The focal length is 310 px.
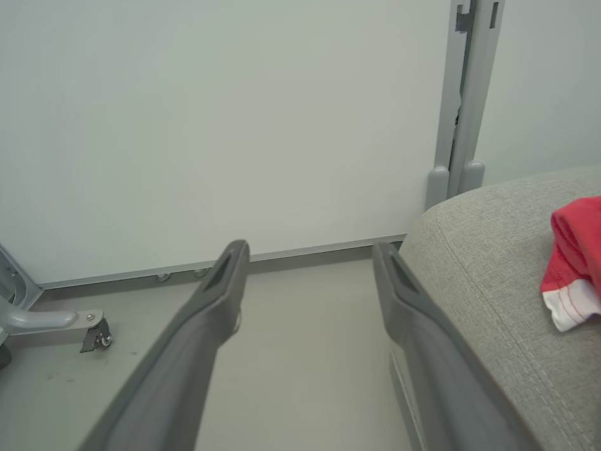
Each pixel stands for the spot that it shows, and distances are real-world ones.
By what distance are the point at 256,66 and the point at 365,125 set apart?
208mm

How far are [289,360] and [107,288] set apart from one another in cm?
55.0

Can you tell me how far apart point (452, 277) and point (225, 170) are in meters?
0.438

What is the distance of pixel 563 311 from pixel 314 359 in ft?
1.468

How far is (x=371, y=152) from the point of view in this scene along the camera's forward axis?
0.578m

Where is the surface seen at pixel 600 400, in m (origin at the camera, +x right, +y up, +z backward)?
(0.170, -0.099, -0.167)

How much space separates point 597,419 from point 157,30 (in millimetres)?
612

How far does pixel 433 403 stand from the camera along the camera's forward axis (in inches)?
2.41

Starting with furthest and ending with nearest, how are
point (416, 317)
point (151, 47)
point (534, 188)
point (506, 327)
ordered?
point (151, 47) > point (534, 188) > point (506, 327) > point (416, 317)

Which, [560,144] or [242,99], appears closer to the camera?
[242,99]

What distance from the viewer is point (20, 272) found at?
27.54 inches

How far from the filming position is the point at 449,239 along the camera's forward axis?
1.011 feet

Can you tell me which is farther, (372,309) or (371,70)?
(372,309)

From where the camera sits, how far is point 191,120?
0.527 meters

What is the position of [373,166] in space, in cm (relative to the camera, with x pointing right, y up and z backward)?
(13.9, 11.3, -59.4)

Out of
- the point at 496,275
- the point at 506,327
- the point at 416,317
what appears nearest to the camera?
the point at 416,317

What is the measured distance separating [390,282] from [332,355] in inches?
21.17

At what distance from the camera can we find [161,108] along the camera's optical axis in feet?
1.684

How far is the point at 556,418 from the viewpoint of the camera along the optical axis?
6.94 inches

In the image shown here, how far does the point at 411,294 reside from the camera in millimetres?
83

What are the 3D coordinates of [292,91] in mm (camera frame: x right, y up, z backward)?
(-13, 219, -508)

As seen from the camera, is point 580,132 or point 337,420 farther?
point 580,132

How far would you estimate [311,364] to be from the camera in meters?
0.566
